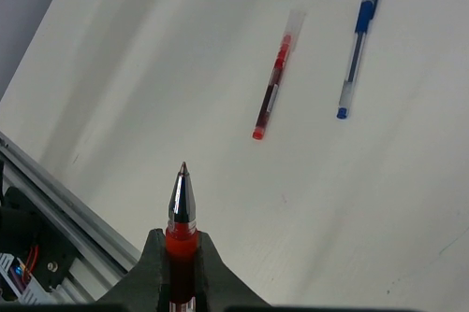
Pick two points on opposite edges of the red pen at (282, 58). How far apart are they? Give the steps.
True size ≈ 14.5 cm
Endpoints: (258, 139), (298, 10)
Size in pixels = √((298 - 258)² + (139 - 10)²) = 135 px
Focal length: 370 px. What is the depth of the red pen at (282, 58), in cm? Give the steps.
Depth = focal length · true size / size in pixels = 370 · 14.5 / 135 = 39.7 cm
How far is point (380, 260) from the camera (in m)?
0.289
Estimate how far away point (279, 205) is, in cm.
34.5
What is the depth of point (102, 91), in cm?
52.8
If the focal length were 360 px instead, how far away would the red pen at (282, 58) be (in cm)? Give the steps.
Depth = focal length · true size / size in pixels = 360 · 14.5 / 135 = 38.7 cm
